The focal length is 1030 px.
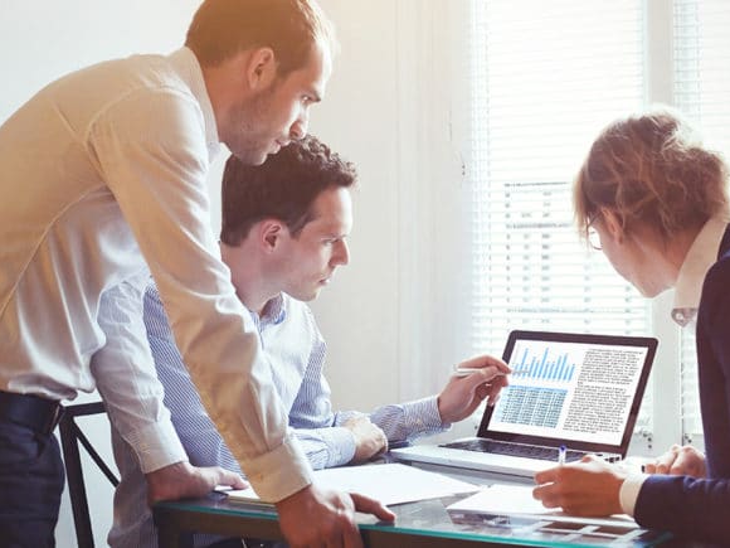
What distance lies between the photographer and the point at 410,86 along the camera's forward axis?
308cm

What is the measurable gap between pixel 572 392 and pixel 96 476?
44.4 inches

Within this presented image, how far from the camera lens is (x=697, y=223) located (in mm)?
1566

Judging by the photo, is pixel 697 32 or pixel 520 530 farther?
pixel 697 32

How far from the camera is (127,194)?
1375 mm

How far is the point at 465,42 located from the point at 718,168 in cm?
160

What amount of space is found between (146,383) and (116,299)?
15 cm

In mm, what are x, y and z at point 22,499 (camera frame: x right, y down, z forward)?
(-498, 327, 1519)

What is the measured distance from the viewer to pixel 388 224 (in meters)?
3.10

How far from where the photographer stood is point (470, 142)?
305 cm

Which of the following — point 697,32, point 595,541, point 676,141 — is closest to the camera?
point 595,541

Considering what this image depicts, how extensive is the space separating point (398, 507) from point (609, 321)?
150 cm

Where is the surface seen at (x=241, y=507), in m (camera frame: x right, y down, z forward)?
(-0.19, 0.36, 1.59)

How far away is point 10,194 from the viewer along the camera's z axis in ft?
4.82

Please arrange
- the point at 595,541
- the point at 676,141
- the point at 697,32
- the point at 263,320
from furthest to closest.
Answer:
the point at 697,32, the point at 263,320, the point at 676,141, the point at 595,541

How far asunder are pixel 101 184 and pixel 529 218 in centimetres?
175

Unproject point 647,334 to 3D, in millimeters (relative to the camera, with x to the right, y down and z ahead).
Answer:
(783, 168, 2834)

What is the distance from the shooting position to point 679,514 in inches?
53.9

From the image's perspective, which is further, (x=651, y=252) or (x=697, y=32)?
(x=697, y=32)

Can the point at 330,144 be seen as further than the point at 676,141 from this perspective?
Yes

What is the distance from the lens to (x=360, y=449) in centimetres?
207

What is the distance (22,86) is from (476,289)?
1417 millimetres

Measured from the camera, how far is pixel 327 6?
3.18 meters
